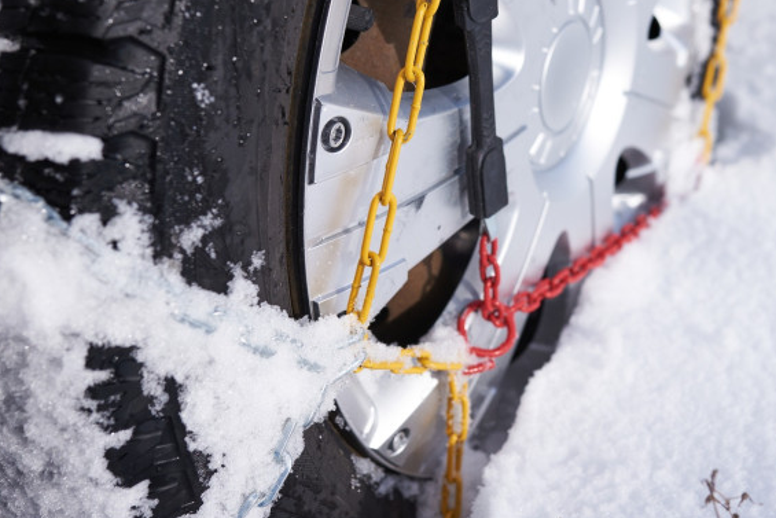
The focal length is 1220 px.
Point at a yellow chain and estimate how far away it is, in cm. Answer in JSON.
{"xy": [455, 447], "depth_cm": 67.4}
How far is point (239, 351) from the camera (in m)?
0.52
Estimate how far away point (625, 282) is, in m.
0.77
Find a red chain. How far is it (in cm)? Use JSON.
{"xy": [539, 290], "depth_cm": 70.9}
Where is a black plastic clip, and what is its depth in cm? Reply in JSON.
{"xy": [480, 63], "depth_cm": 60.5}
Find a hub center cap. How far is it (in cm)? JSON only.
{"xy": [570, 74], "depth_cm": 71.7}
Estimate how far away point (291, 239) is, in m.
0.54
